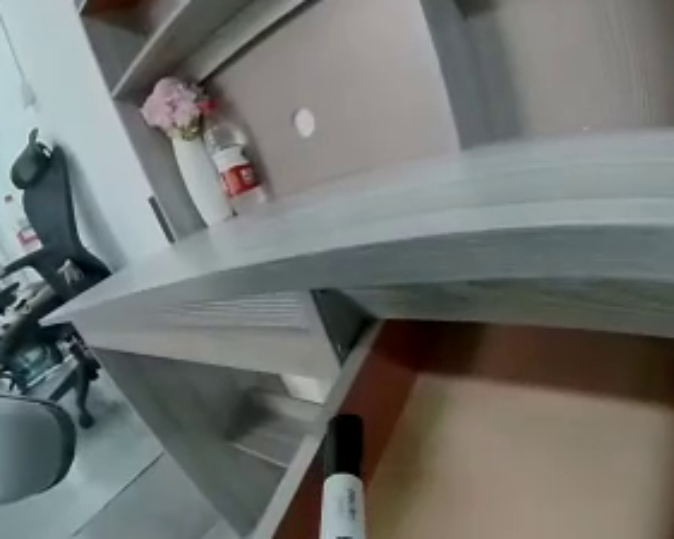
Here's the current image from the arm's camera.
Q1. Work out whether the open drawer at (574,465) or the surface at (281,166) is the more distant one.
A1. the surface at (281,166)

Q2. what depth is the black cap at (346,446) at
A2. ~12.9 centimeters

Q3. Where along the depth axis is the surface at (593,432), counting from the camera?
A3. ~14.0 centimeters

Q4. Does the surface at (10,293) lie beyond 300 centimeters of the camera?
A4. no

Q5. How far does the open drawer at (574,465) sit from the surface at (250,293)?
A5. ~16.2 centimeters

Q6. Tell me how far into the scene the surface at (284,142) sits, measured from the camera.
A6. ~69.2 centimeters

